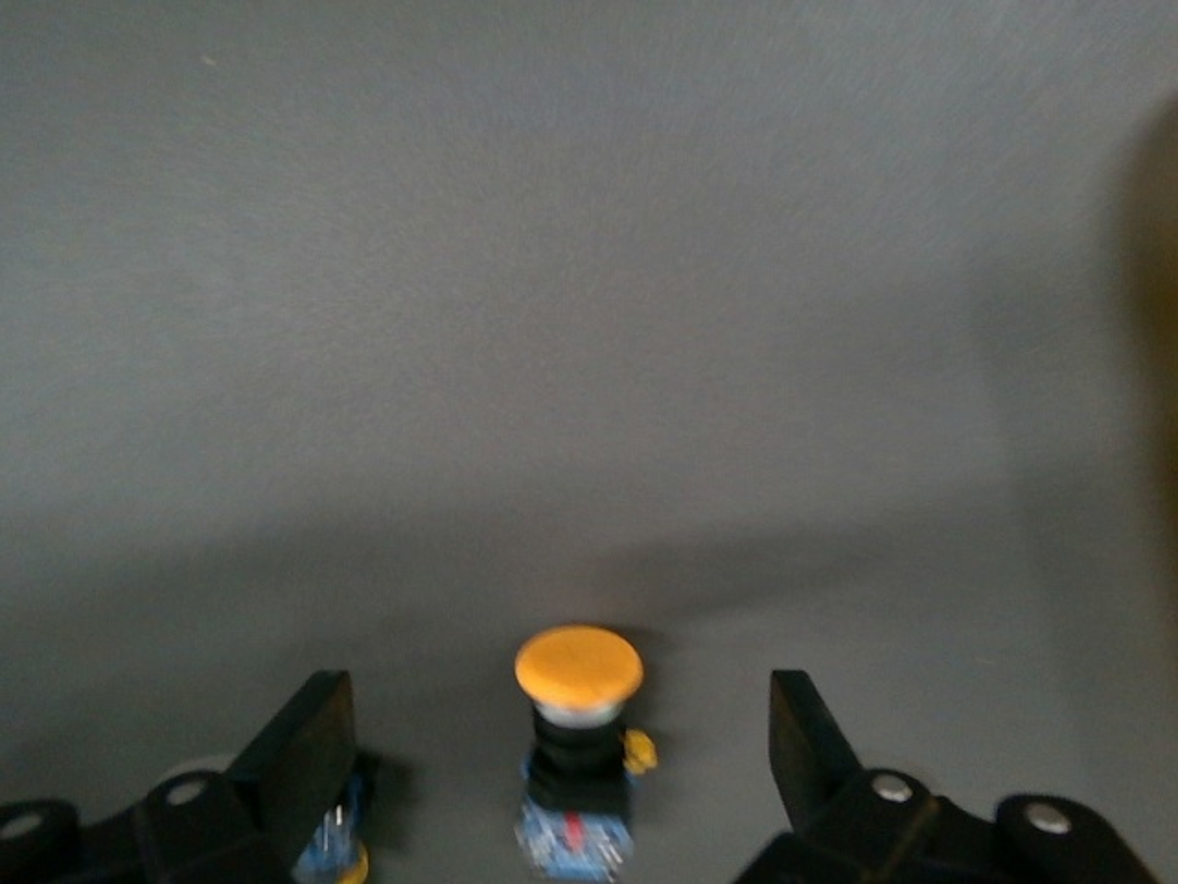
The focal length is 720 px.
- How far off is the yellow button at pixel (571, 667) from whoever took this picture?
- Estimated at 22.2cm.
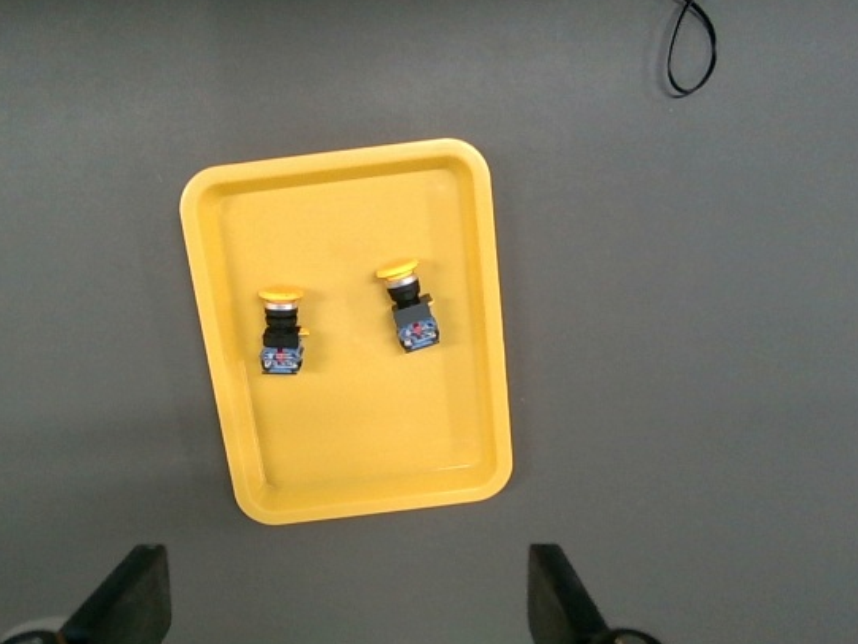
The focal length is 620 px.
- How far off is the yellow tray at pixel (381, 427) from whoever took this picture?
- Estimated at 60.2cm.
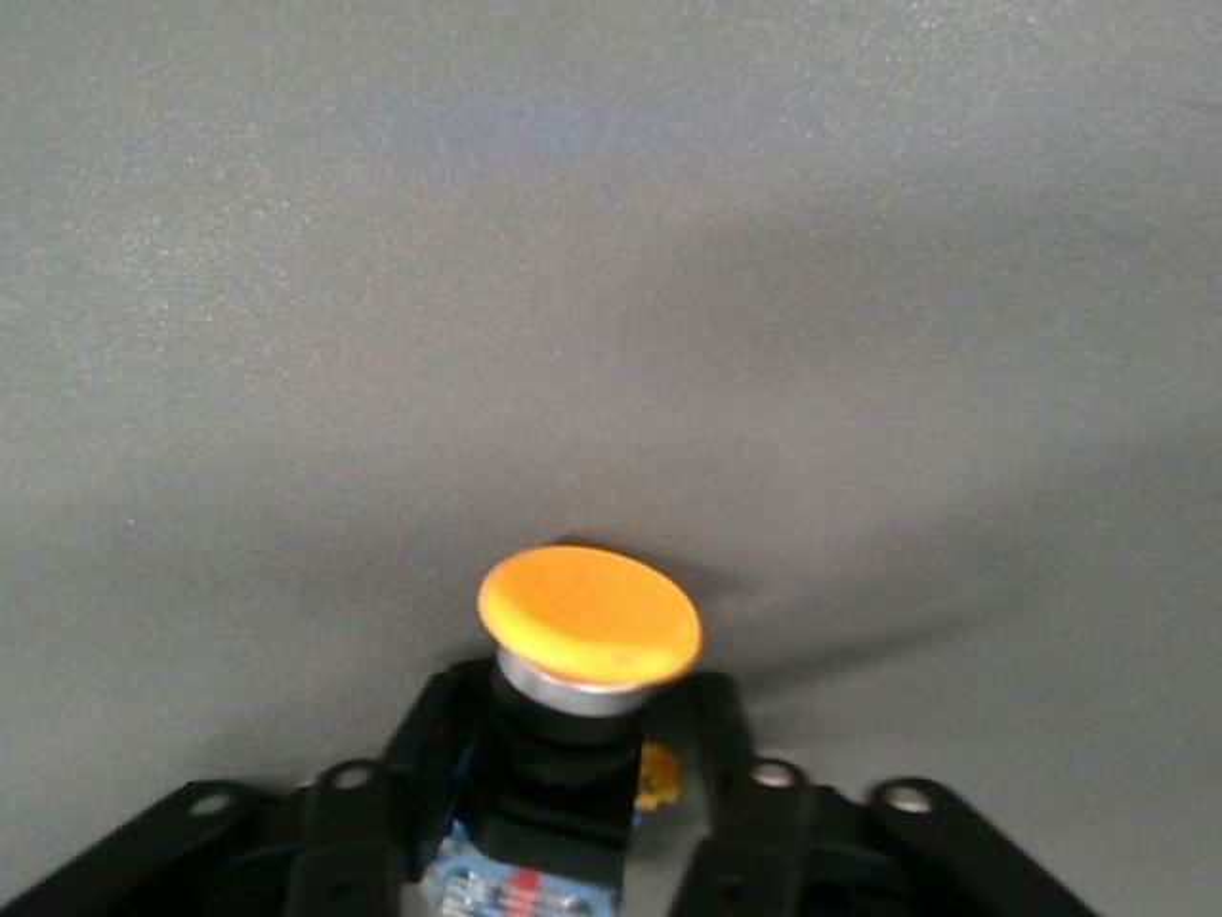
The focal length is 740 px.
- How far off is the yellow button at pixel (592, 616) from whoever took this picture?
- Estimated at 12.7cm.
